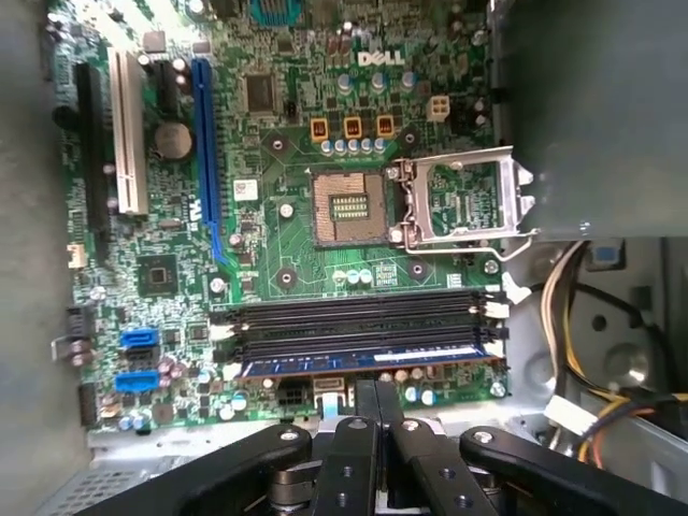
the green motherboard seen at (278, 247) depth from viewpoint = 241 mm
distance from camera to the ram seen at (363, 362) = 225 mm
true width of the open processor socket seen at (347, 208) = 40 mm
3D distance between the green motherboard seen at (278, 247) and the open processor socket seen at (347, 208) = 45 mm
